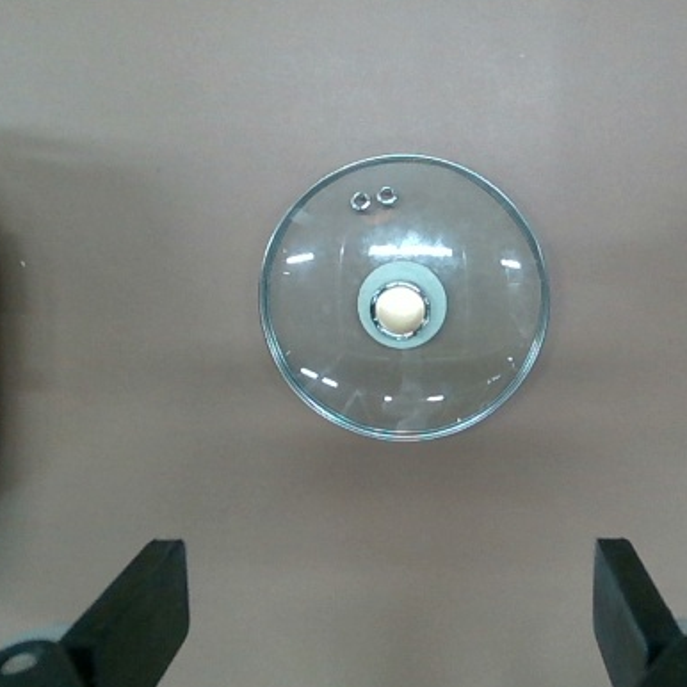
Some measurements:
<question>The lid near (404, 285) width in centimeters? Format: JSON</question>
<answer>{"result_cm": 23.8}</answer>
